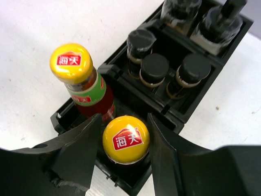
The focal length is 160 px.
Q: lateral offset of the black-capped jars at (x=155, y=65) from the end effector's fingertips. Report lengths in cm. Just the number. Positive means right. 4.0
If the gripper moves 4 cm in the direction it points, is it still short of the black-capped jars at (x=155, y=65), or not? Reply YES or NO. YES
